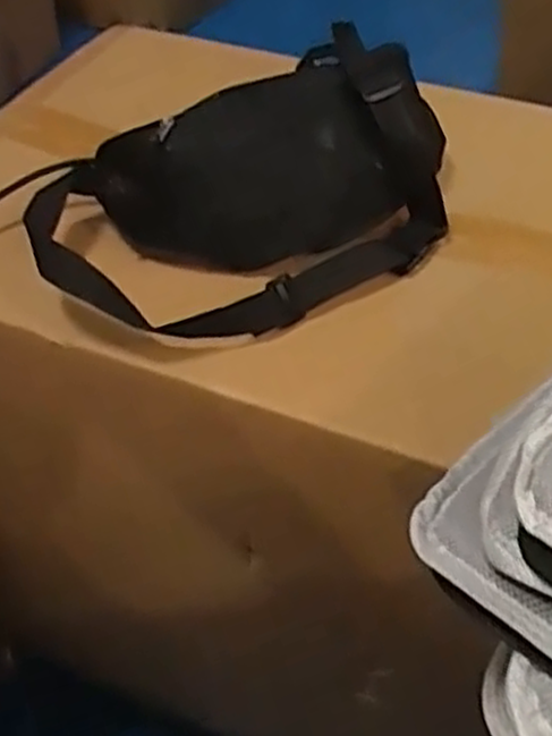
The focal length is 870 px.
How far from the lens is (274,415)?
0.51m

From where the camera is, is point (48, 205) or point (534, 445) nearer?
point (534, 445)

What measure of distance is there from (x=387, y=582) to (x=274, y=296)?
0.613 feet

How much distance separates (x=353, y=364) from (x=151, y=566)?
290mm

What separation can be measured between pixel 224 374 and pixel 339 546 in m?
0.13

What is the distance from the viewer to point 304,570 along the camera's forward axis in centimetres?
58.8

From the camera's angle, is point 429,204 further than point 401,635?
Yes

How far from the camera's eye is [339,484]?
515 mm

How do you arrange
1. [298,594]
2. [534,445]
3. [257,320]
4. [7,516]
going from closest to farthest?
[534,445] < [257,320] < [298,594] < [7,516]

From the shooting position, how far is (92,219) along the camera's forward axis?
648 millimetres

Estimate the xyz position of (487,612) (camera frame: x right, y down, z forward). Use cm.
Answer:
(7.0, 8.0, 29.6)

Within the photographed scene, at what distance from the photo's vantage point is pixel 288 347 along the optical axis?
0.54 m

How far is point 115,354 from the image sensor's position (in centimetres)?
54.8

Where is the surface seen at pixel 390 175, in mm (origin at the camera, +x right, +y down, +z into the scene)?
(80, -135, 596)

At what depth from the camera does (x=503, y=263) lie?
604 mm

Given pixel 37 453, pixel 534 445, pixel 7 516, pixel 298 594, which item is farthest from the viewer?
pixel 7 516

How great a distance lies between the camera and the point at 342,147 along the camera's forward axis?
0.57 m

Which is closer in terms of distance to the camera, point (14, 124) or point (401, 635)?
point (401, 635)

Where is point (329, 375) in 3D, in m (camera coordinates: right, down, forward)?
(0.032, 0.004, 0.530)

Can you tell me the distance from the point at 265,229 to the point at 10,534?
0.41 meters

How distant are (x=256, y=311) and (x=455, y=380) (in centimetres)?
13.0

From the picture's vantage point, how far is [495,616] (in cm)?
29.3

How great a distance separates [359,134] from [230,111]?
0.09 metres
